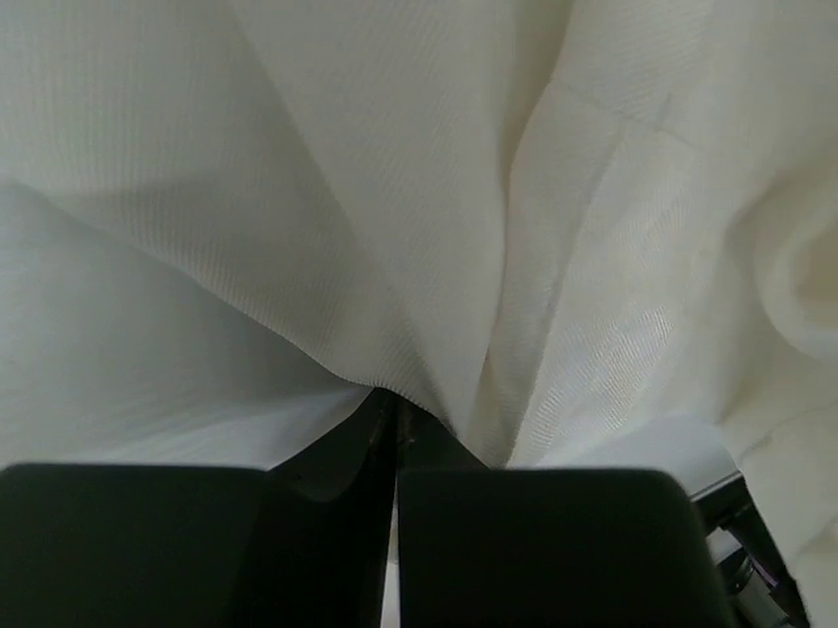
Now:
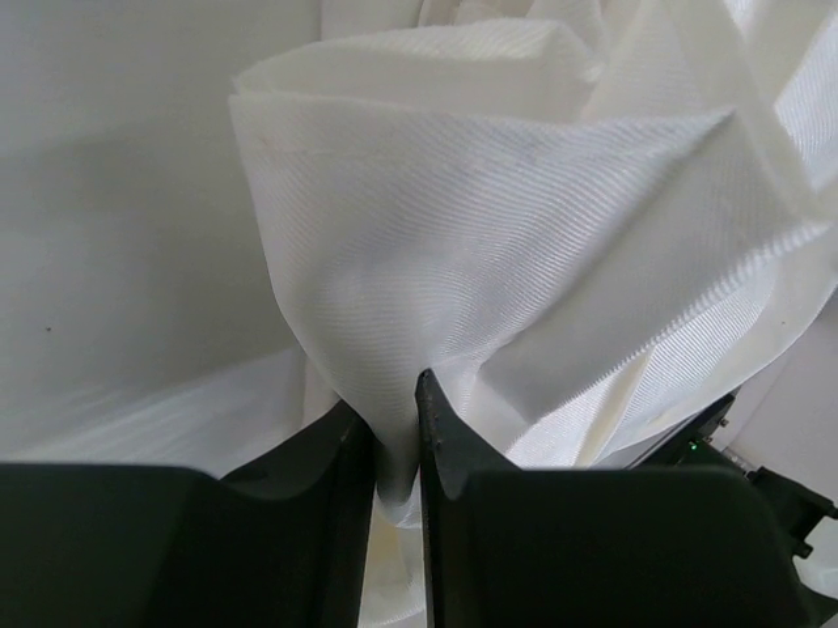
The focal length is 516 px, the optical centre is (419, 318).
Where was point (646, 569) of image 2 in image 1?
on the gripper
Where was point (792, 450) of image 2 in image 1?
out of view
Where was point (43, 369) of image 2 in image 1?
out of view
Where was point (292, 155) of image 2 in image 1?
out of view
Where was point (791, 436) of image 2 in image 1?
out of view
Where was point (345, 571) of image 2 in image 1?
on the gripper
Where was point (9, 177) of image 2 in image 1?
out of view
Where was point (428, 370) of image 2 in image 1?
moved
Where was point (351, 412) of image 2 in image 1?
on the gripper
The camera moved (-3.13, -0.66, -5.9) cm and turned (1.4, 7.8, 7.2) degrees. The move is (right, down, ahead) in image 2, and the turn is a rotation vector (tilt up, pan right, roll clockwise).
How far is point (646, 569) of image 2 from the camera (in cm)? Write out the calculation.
In image 1: it moves with the camera, so can't triangulate
Depth: about 3.0 cm
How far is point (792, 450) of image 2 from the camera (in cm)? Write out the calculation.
In image 1: out of view, so can't triangulate
Depth: about 76.4 cm
